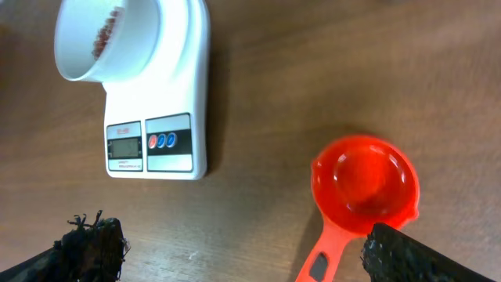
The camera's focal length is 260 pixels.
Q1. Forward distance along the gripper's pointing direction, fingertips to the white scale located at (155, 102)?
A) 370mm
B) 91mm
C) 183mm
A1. C

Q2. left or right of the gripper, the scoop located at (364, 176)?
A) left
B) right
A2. B

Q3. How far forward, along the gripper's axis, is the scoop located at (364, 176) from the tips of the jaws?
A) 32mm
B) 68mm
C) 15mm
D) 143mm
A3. B

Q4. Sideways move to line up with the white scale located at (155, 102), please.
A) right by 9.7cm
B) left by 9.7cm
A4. B

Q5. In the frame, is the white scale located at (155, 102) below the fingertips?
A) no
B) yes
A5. A

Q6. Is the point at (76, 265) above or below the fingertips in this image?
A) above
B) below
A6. B

